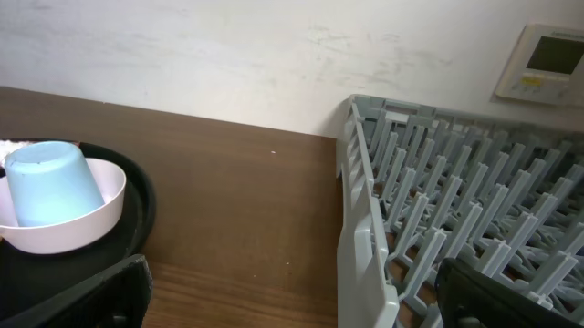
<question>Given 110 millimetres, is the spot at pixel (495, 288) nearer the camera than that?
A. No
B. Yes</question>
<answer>B</answer>
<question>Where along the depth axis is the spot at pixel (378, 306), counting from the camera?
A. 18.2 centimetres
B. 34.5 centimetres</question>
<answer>A</answer>
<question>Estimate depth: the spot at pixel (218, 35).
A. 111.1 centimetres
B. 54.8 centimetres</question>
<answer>B</answer>
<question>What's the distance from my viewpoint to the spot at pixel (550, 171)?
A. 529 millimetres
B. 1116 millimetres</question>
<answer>A</answer>
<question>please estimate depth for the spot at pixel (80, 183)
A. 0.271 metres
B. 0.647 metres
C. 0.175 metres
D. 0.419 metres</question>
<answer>A</answer>
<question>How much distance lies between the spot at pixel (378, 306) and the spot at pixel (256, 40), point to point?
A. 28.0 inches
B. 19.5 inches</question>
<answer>B</answer>
